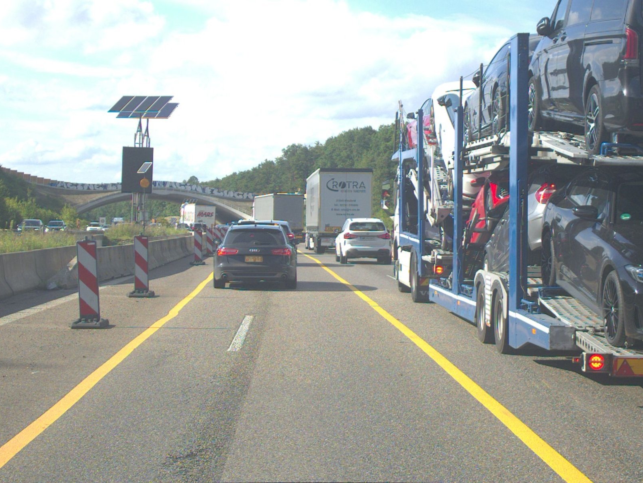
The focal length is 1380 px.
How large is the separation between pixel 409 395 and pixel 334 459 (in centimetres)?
341

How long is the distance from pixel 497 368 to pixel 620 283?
2.83 metres

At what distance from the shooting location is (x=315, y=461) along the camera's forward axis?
343 inches

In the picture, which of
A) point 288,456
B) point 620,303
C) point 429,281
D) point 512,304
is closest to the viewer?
point 288,456

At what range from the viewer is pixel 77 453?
9.07 metres

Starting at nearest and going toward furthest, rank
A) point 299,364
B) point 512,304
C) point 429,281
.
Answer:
point 299,364, point 512,304, point 429,281

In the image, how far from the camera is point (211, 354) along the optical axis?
50.7 ft

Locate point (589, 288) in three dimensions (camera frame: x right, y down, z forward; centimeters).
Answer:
(266, 47, 1365)

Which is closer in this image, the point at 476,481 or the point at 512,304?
the point at 476,481

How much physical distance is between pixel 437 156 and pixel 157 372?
38.3 feet

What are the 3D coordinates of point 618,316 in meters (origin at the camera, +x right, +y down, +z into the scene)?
(2.64, 0.66, 12.27)

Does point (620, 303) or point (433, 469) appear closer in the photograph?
point (433, 469)

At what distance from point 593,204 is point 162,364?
475cm

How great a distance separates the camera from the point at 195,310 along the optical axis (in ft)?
75.9

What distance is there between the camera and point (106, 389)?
12.4 meters

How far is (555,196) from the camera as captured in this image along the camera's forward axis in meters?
15.9

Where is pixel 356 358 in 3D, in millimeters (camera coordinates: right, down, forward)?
(389, 1289, 15294)

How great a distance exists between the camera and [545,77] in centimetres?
1415

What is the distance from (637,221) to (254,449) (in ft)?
15.4

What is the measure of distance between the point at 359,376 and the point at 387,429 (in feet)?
10.8

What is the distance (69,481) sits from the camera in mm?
7955

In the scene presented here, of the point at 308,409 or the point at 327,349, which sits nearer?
the point at 308,409

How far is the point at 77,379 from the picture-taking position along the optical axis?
13.1 meters
